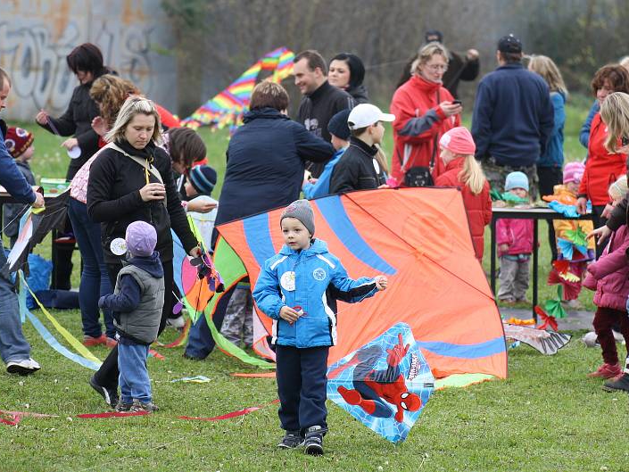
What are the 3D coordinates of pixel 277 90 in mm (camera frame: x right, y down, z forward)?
(-255, -1015, 15444)

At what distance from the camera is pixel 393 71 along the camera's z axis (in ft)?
180

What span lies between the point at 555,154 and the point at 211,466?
11.7 metres

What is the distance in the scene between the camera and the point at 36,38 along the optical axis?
5112 centimetres

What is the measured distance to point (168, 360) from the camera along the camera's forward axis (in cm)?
1520

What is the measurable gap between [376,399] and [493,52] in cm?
4837

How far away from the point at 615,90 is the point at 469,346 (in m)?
3.01

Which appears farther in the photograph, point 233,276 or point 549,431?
point 233,276

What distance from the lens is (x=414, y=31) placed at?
5489cm

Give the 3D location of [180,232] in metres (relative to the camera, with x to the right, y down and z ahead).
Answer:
(-0.80, -0.02, 13.28)

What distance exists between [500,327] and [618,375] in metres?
0.82

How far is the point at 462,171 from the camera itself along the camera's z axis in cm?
1589

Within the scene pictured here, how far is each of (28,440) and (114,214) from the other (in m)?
1.94

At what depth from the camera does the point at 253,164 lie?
15302 millimetres

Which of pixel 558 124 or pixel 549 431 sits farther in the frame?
pixel 558 124

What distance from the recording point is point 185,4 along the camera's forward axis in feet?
180

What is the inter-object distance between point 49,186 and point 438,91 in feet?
11.3

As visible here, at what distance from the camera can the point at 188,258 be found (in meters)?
14.2

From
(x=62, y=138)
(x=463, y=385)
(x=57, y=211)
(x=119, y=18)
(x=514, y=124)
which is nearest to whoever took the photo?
(x=463, y=385)

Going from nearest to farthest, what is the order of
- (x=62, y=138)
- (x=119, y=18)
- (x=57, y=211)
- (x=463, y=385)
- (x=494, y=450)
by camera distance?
(x=494, y=450) → (x=463, y=385) → (x=57, y=211) → (x=62, y=138) → (x=119, y=18)

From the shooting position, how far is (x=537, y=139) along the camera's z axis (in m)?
20.1

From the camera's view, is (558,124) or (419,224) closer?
(419,224)

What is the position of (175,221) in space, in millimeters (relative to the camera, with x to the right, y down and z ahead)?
(-834, -86, 13253)
